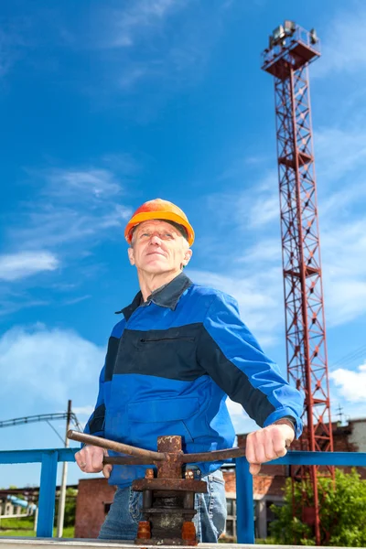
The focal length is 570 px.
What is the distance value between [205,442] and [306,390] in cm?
2529

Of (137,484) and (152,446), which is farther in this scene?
(152,446)

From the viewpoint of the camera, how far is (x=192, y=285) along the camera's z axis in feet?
7.87

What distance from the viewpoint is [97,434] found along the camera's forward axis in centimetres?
238

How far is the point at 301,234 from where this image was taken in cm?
2884

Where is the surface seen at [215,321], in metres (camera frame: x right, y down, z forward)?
(0.12, 0.18, 2.14)

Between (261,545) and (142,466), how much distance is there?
50 centimetres

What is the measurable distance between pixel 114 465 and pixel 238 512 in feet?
2.11

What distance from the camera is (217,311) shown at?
2.18 m

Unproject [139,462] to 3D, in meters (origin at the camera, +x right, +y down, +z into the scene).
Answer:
(-0.14, 0.60, 1.83)

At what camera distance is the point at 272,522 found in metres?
22.2

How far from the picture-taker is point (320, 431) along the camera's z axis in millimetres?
26359

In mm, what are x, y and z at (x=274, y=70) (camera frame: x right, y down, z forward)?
(5257, -11638, 32656)

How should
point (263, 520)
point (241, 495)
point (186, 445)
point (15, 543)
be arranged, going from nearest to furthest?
point (15, 543) → point (186, 445) → point (241, 495) → point (263, 520)

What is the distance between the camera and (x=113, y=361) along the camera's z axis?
8.14 ft

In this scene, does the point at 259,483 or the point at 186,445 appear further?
the point at 259,483

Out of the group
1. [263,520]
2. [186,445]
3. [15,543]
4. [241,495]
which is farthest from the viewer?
[263,520]

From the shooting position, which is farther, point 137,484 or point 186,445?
point 186,445

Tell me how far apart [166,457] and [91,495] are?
842 inches

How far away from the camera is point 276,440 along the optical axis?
67.8 inches

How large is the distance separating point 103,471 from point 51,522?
608 millimetres

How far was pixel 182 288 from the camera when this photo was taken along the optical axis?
2357 mm

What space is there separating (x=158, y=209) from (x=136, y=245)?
0.20 metres
